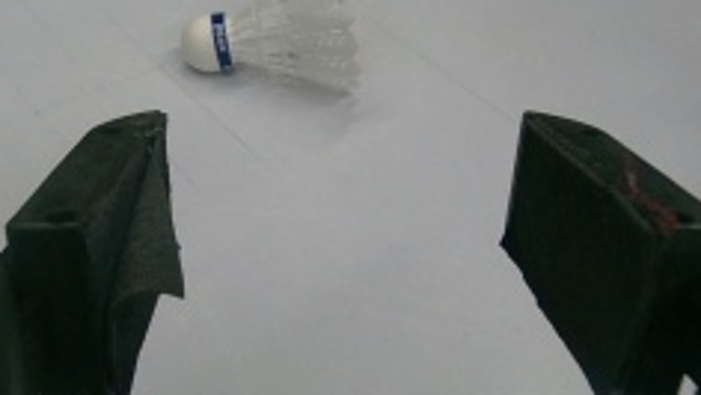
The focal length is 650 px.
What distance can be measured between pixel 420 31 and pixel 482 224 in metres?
0.137

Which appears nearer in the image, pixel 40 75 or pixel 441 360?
pixel 441 360

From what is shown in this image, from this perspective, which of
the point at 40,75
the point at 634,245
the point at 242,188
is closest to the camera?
the point at 634,245

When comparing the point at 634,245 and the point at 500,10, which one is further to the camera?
the point at 500,10

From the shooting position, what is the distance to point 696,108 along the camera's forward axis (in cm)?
35.8

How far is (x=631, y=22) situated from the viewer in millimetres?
412

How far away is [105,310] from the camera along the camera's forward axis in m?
0.079

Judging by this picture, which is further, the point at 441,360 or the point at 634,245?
the point at 441,360

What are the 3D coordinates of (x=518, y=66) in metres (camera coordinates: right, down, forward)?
(0.090, -0.071, 0.356)

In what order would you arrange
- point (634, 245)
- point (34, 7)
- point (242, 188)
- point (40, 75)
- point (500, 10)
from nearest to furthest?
point (634, 245) < point (242, 188) < point (40, 75) < point (34, 7) < point (500, 10)

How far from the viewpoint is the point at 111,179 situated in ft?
0.275

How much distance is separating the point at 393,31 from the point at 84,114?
0.560 ft

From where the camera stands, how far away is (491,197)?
283 mm

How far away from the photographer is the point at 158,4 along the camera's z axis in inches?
12.96

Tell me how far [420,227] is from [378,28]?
14.0 centimetres

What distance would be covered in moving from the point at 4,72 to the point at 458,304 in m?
0.217

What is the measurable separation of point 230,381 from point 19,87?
0.540 ft

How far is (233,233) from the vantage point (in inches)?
9.49

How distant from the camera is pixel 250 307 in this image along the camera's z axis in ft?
0.725

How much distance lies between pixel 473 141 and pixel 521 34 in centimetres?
10.7

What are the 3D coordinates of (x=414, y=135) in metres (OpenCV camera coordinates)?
(0.029, -0.029, 0.300)

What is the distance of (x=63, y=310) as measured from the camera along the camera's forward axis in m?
0.075

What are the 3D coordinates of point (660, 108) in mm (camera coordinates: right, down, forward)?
(164, -47, 352)
